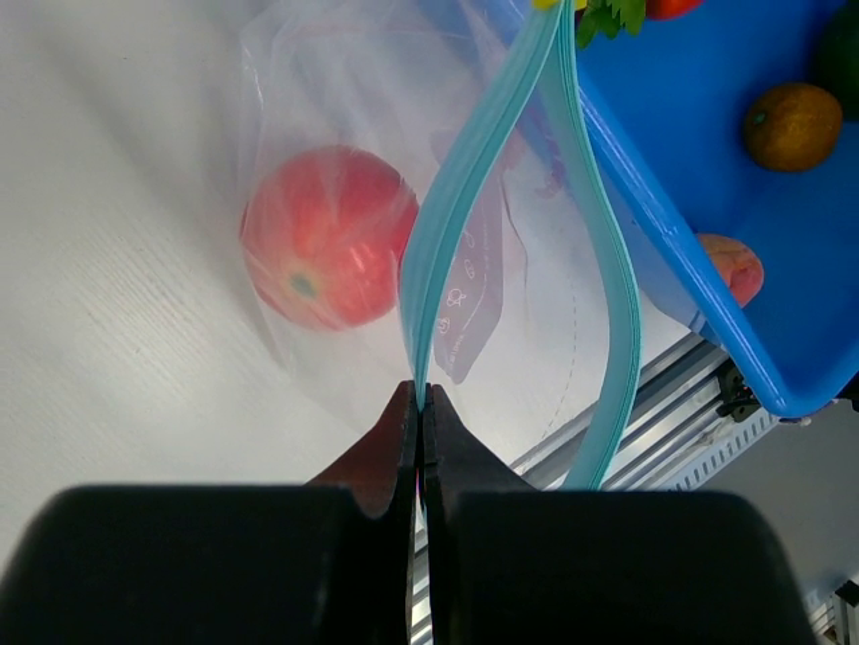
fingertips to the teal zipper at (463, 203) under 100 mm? Yes
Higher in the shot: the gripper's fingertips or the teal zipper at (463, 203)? The teal zipper at (463, 203)
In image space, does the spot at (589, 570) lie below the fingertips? Yes
